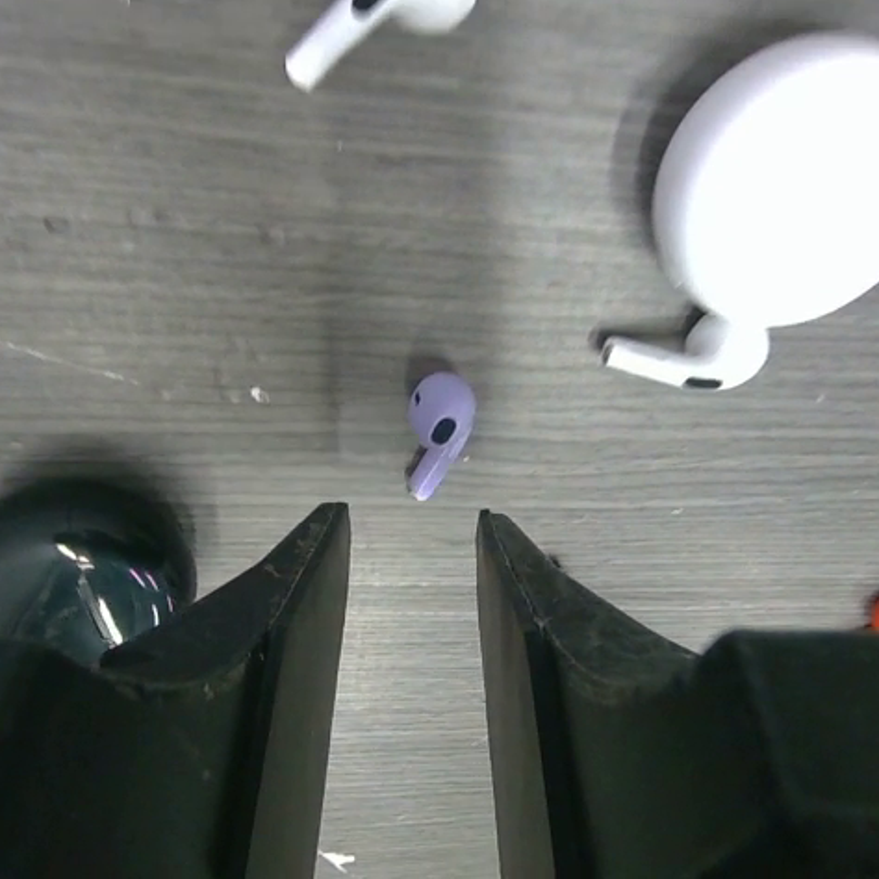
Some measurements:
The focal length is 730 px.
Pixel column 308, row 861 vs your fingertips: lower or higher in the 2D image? lower
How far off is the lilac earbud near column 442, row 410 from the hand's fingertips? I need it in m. about 0.023 m
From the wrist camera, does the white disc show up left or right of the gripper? right
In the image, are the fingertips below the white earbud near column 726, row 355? yes
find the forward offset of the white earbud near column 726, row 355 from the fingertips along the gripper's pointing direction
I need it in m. about 0.024 m
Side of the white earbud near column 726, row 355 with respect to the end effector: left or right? right
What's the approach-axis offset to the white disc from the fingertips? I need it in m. about 0.028 m
